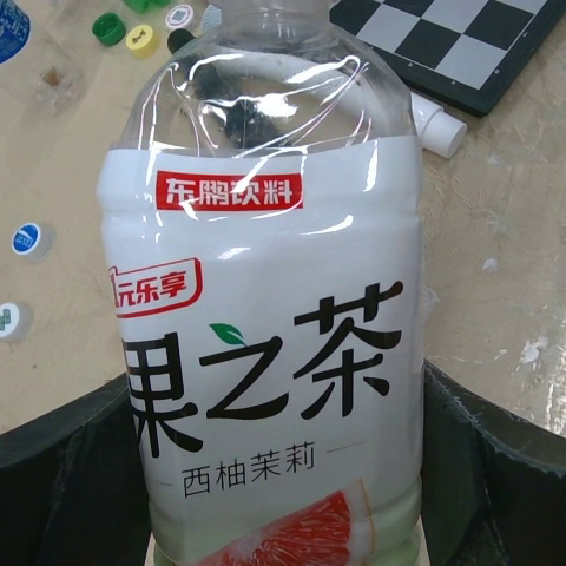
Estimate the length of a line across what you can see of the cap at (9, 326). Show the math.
Actual size: about 3.0 cm
Endpoints: (8, 341), (13, 304)
Size in pixels = sqrt((13 - 8)^2 + (341 - 304)^2) = 37 px
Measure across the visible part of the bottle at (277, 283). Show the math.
Actual size: about 6.1 cm
Endpoints: (112, 283), (421, 283)
Size in pixels = 421 - 112 = 309 px
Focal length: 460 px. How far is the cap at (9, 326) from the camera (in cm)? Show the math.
Depth = focal length * actual size / size in pixels = 460 * 3.0 / 37 = 37.3 cm
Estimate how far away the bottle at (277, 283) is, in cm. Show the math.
Depth = focal length * actual size / size in pixels = 460 * 6.1 / 309 = 9.1 cm
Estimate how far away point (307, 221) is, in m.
0.084
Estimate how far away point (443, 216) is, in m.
0.311
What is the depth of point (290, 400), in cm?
9.1
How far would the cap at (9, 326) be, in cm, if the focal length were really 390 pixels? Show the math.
Depth = focal length * actual size / size in pixels = 390 * 3.0 / 37 = 31.6 cm
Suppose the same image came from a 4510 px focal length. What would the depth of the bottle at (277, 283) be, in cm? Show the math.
Depth = focal length * actual size / size in pixels = 4510 * 6.1 / 309 = 89.0 cm
